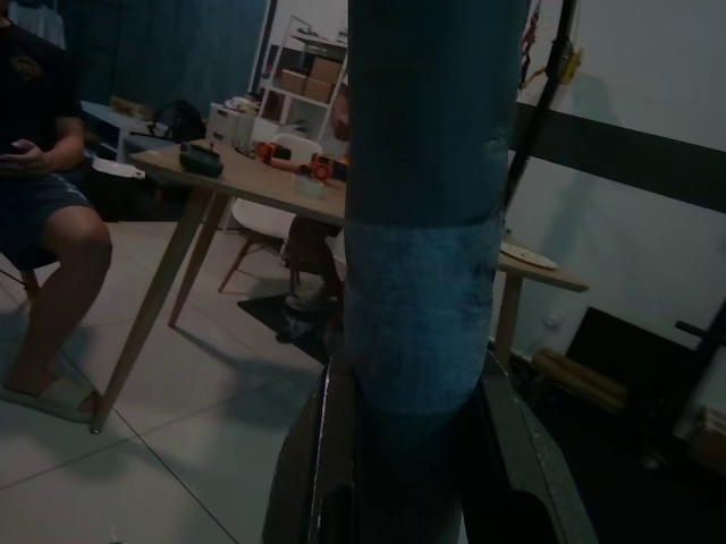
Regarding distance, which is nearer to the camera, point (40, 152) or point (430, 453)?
point (430, 453)

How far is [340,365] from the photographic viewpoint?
0.084 m

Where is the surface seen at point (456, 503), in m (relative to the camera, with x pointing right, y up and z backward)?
(0.018, -0.045, -0.089)

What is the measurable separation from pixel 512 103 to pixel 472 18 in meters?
0.016

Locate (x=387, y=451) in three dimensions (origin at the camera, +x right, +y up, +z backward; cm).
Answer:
(0.4, -3.1, -7.9)

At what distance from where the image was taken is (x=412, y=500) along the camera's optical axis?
0.084m

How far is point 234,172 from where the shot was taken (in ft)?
3.720

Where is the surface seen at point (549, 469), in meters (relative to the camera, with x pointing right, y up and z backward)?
(0.028, -0.030, -0.070)

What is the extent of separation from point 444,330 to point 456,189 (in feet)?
0.068

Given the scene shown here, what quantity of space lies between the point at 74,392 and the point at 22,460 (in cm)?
18.1

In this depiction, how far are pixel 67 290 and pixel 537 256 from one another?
1.170 m

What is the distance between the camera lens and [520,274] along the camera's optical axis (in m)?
1.114

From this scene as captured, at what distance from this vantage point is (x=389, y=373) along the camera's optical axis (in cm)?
7.3

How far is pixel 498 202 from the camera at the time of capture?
0.077 meters

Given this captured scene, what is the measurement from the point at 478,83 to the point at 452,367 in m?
0.041

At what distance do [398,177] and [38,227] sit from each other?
1245 mm

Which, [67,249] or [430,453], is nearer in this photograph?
[430,453]

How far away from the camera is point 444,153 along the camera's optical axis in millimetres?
65

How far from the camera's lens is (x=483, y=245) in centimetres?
7.2

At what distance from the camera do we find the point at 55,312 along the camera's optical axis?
1.061m

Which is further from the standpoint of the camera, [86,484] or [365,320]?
[86,484]
